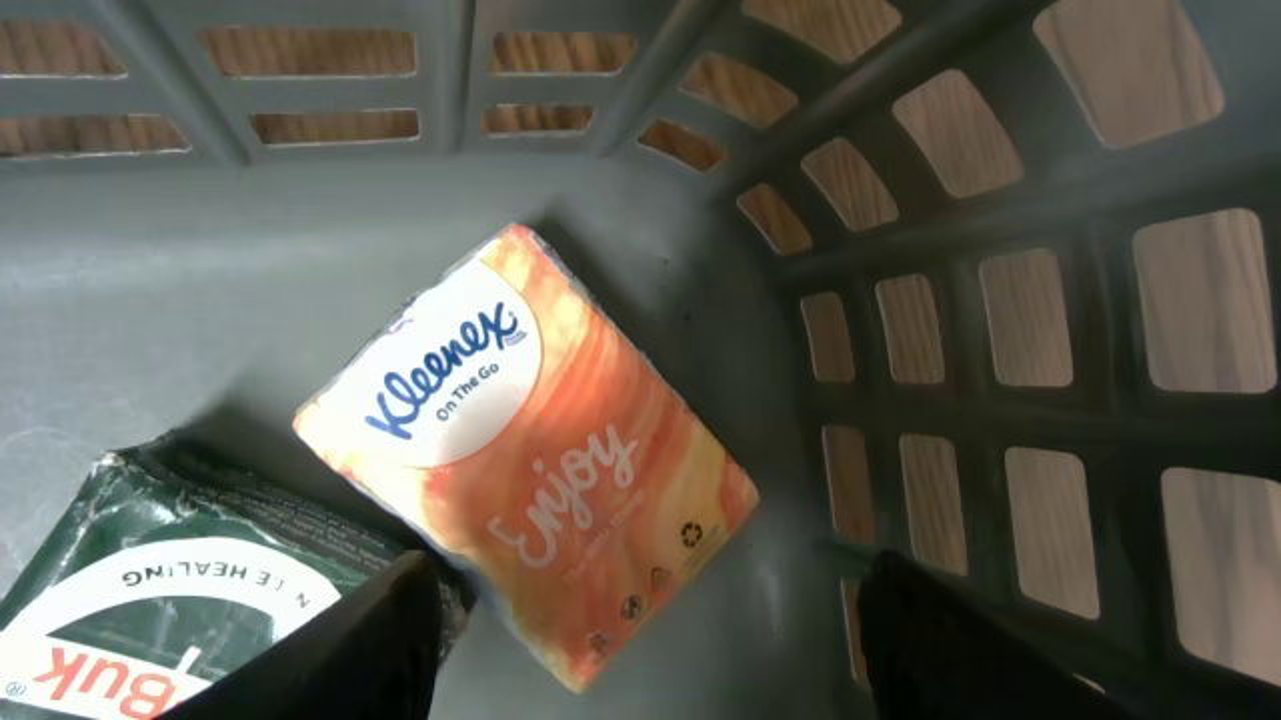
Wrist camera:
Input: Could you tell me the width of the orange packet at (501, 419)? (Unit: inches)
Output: I'd put it at 1.9 inches.
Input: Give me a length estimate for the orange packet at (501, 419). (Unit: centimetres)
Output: I'd say 7.2 centimetres.
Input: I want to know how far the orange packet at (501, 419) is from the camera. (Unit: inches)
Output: Close to 4.4 inches.
